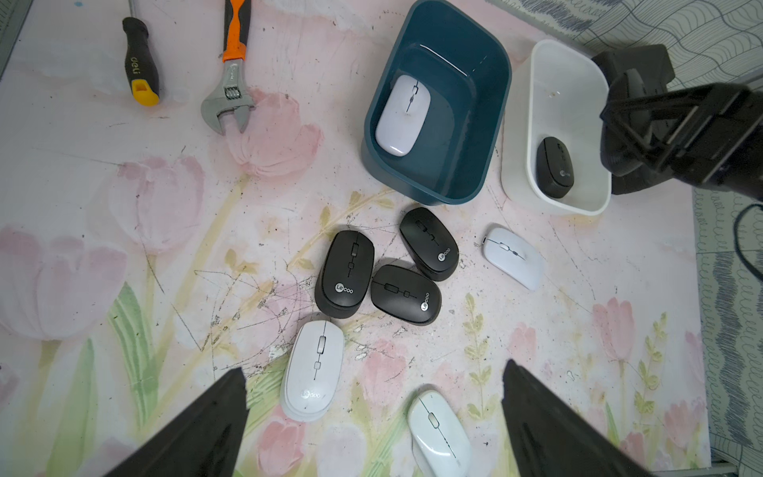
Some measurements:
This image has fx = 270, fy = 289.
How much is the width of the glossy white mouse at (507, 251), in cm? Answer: 6 cm
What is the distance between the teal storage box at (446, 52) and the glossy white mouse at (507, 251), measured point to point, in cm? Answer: 29 cm
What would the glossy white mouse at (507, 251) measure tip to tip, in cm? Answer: 10 cm
